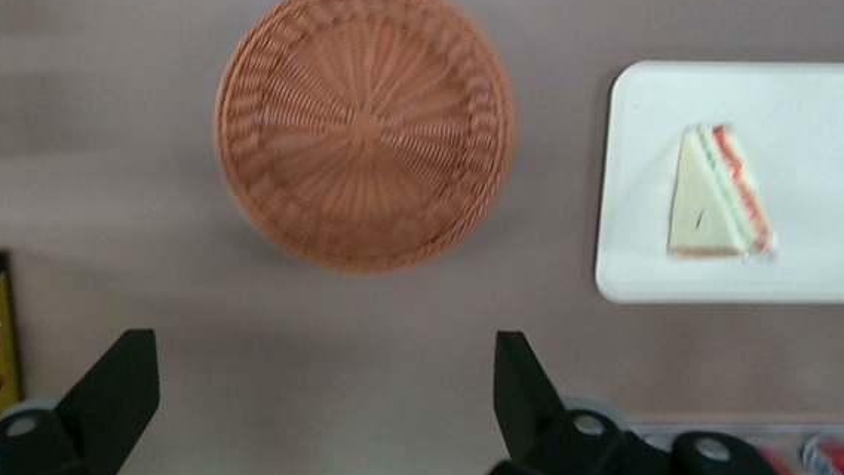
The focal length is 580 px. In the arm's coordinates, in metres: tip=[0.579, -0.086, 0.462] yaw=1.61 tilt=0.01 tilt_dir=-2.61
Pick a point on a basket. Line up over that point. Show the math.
Basket: at (364, 118)
Where the gripper would land: (361, 139)
Gap right in the image ≈ 0.004 m
Gap up in the image ≈ 0.023 m
Image right, in the arm's axes = (cos(yaw), sin(yaw)) = (cos(1.61), sin(1.61)) = (-0.039, 0.999)
Image up, in the arm's axes = (-sin(yaw), cos(yaw)) = (-0.999, -0.039)
Move = gap right * image right + gap up * image up = 0.004 * (-0.039, 0.999) + 0.023 * (-0.999, -0.039) = (-0.023, 0.003) m
Goal = tip + move = (0.579, -0.086) + (-0.023, 0.003) = (0.556, -0.083) m
Length of the move = sqrt((-0.023)^2 + 0.003^2) = 0.023 m
Lined up to begin with (within 0.02 m)? 0.023 >= 0.02, so no
